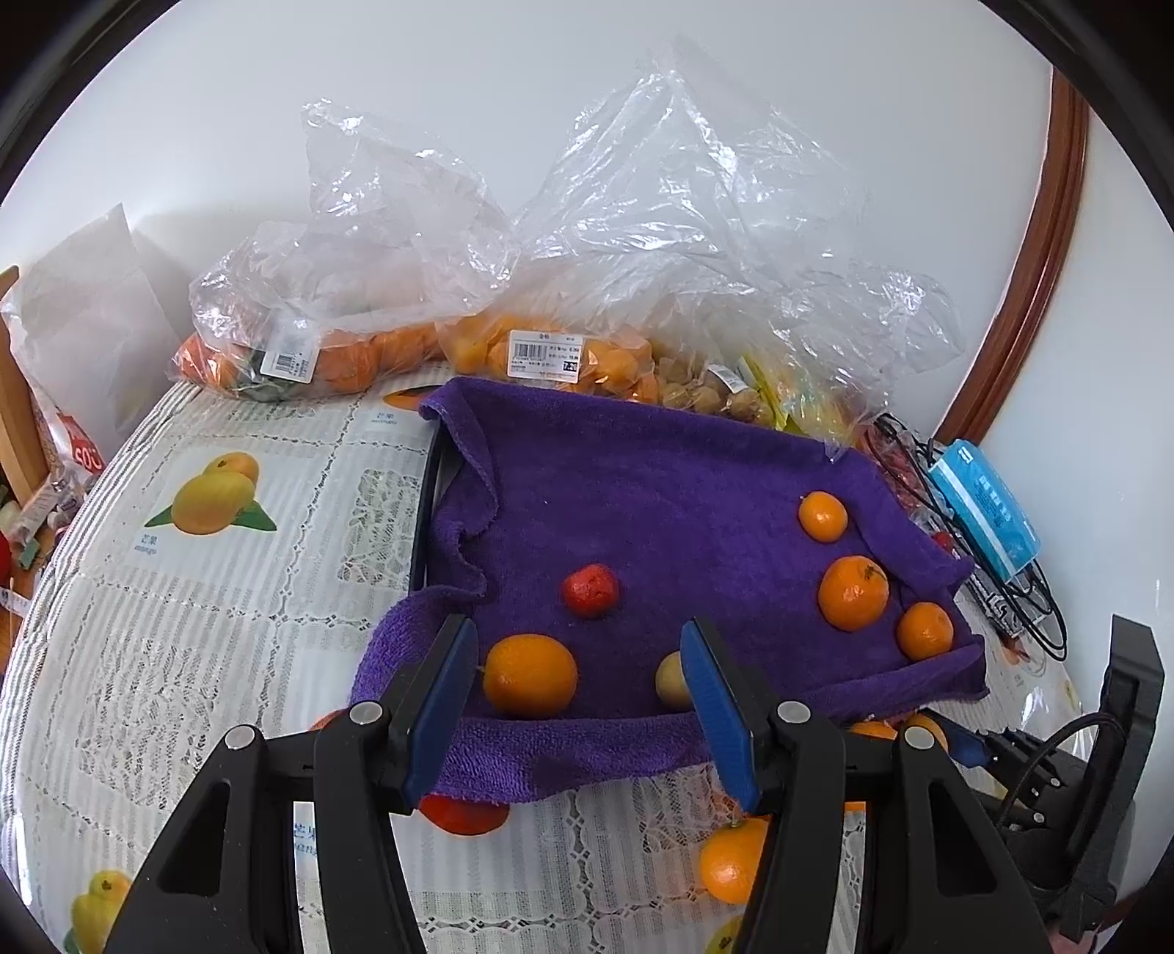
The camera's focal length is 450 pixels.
**Question:** Check whether the width of the small red fruit at column 593, row 588 is under 1 centimetre. Answer yes or no.
**Answer:** No

**Question:** Range to the purple towel? Use centimeters. No need to be exact.
**Answer:** 27

**Question:** Quick check: how far is the purple towel at column 687, row 505 from the small red fruit at column 593, row 588? Use centimeters. No need to be exact.
**Answer:** 11

